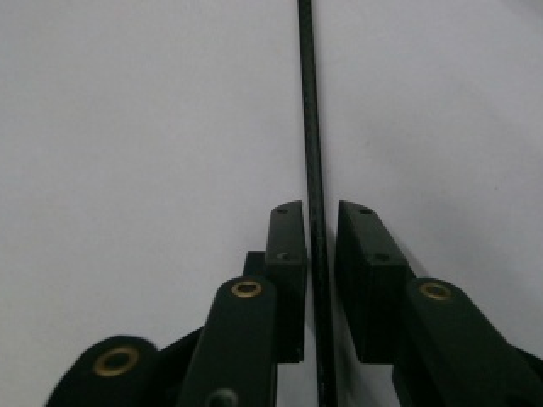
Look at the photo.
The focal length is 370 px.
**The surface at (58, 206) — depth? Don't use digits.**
thirteen centimetres

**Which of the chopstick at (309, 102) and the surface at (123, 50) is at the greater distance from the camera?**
the surface at (123, 50)

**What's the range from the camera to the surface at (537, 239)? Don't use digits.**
eleven centimetres

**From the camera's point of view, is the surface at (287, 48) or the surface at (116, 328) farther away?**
the surface at (287, 48)

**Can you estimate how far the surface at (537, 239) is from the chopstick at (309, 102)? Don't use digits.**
nine centimetres

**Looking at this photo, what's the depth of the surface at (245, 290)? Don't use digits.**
seven centimetres

